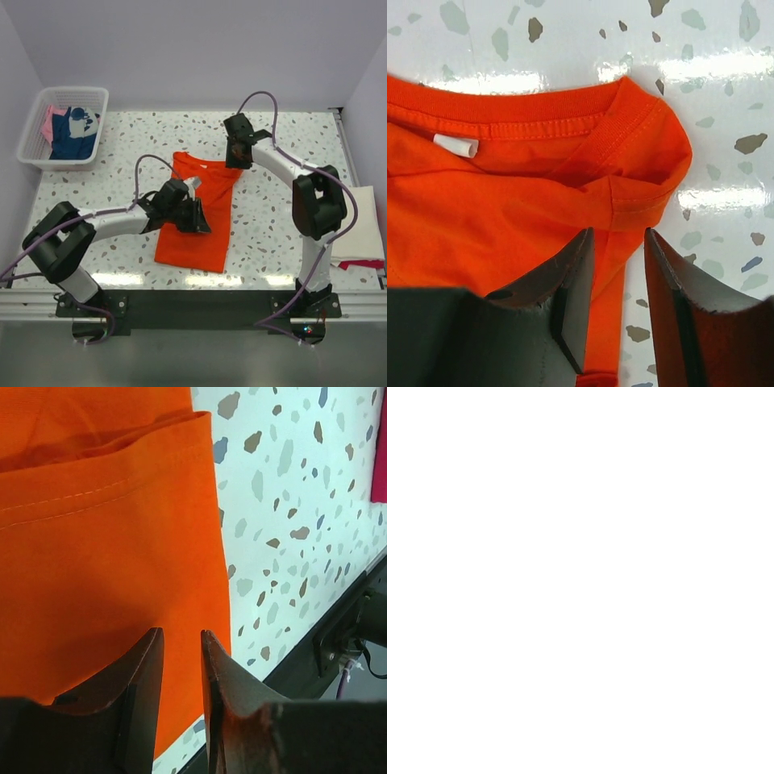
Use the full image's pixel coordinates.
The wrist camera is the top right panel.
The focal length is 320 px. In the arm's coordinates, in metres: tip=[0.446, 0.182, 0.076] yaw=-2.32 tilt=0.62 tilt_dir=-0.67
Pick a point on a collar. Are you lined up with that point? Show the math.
Collar: pixel (518, 113)
Spot straight below the gripper: (622, 210)
Gap right in the picture: about -0.064 m
Gap up in the picture: about 0.056 m
Picture right, in the arm's axes = (cos(yaw), sin(yaw)) = (cos(-2.32), sin(-2.32)) = (-0.681, -0.732)
Picture up, in the arm's axes = (-sin(yaw), cos(yaw)) = (0.732, -0.681)
Move = gap right * picture right + gap up * picture up = -0.064 * (-0.681, -0.732) + 0.056 * (0.732, -0.681) = (0.085, 0.009) m
New position = tip + move = (0.446, 0.182) + (0.085, 0.009) = (0.531, 0.191) m
Length of the move = sqrt(0.085^2 + 0.009^2) = 0.085 m
Lined up (within 0.02 m)? 0.085 >= 0.02, so no
